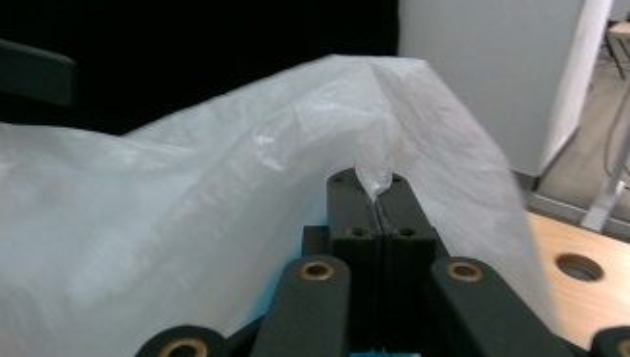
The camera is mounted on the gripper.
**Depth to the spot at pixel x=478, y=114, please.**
184.2 centimetres or so.

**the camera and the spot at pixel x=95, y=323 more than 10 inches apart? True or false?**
false

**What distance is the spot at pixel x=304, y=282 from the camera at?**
Estimated at 6.8 centimetres.

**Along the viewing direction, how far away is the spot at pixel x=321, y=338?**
Looks like 5.5 centimetres.

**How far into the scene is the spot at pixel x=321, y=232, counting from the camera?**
Somewhere near 9.6 centimetres.

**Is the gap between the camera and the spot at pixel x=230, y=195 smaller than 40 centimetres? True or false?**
true

